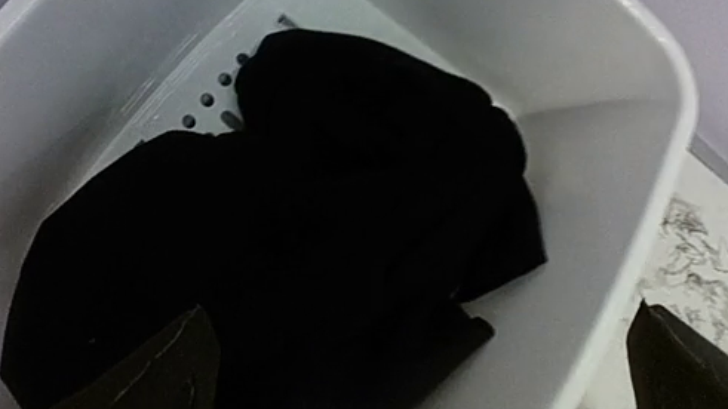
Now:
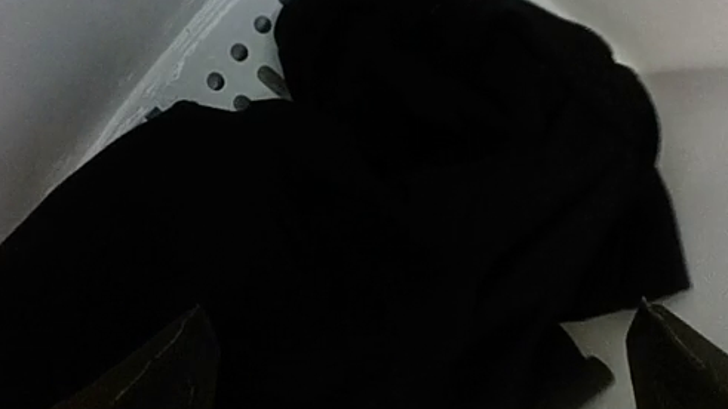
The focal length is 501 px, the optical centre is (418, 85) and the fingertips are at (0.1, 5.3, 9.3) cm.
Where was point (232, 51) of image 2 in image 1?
[201, 98]
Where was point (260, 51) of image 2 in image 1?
[223, 99]
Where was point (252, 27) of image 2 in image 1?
[217, 81]
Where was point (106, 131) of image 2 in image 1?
[101, 157]
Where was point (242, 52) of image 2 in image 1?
[209, 100]
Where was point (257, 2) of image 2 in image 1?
[219, 61]
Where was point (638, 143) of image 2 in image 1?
[508, 160]
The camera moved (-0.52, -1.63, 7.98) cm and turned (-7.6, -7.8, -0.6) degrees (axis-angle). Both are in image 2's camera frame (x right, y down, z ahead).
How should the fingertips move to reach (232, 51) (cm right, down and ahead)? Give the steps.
In image 1: (201, 98)
Lens distortion: too large to triangulate
Depth by eye ≈ 23.8 cm
Right of the camera ≈ -9.3 cm
Down from the camera ≈ -1.7 cm
Offset = (right, down, depth) - fingertips = (-9.3, -1.7, 23.8) - (0.1, 5.3, 9.3) = (-9.4, -7.0, 14.5) cm
If I closed now, would that point be between the fingertips? no
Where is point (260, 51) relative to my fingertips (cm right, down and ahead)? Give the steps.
In image 1: (223, 99)
Lens distortion: too large to triangulate
Depth by eye ≈ 24.1 cm
Right of the camera ≈ -7.9 cm
Down from the camera ≈ -1.7 cm
Offset = (right, down, depth) - fingertips = (-7.9, -1.7, 24.1) - (0.1, 5.3, 9.3) = (-8.0, -7.0, 14.8) cm
If I closed now, would that point be between the fingertips? no
